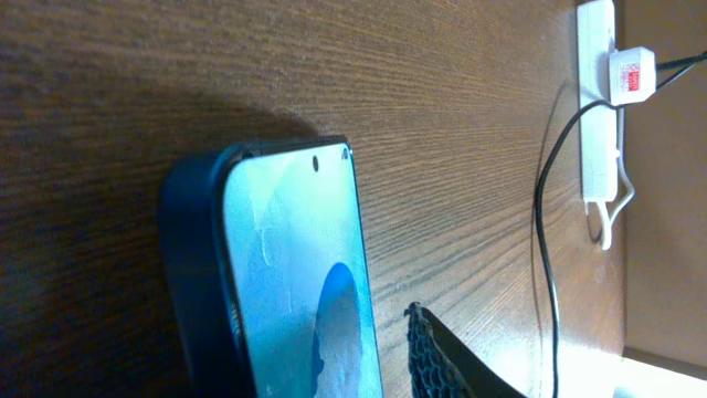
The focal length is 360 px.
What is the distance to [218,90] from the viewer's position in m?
0.084

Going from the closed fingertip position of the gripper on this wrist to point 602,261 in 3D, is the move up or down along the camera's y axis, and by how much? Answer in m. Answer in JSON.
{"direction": "down", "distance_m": 0.050}

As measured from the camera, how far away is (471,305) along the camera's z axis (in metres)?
0.183

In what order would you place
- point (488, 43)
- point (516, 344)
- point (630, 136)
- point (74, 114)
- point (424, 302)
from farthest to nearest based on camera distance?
1. point (630, 136)
2. point (516, 344)
3. point (488, 43)
4. point (424, 302)
5. point (74, 114)

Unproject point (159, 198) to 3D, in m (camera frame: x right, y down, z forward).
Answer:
(-0.036, 0.000, 0.066)

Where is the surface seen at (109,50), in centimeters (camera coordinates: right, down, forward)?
(-4.7, -2.9, 6.8)

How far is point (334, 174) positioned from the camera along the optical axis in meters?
0.083

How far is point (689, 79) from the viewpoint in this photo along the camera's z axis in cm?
62.2

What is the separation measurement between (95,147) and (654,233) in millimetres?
897

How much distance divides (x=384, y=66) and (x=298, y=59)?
40 mm

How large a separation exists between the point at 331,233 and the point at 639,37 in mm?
844

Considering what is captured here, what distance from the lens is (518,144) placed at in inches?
9.14

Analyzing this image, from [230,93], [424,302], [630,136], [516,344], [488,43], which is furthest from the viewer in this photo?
[630,136]

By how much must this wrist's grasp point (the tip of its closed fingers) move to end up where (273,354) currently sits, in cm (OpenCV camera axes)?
(-1.3, -0.7, -3.4)

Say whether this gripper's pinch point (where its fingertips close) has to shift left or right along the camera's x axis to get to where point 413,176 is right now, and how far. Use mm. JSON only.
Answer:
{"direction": "right", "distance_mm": 25}

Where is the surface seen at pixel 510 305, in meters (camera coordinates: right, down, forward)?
(0.099, 0.067, 0.226)

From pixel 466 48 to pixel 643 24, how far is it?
713 mm

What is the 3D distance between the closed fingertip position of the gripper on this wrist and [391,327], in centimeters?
4.4

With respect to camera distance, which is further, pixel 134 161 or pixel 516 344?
pixel 516 344

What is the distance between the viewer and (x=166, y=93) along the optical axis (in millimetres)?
76

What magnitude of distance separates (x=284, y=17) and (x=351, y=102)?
32mm

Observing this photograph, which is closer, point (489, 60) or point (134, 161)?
point (134, 161)

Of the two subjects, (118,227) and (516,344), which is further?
(516,344)

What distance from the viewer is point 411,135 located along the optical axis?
0.142m

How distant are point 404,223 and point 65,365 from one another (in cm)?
10.6

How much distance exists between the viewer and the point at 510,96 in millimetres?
222

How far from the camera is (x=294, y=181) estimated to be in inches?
2.73
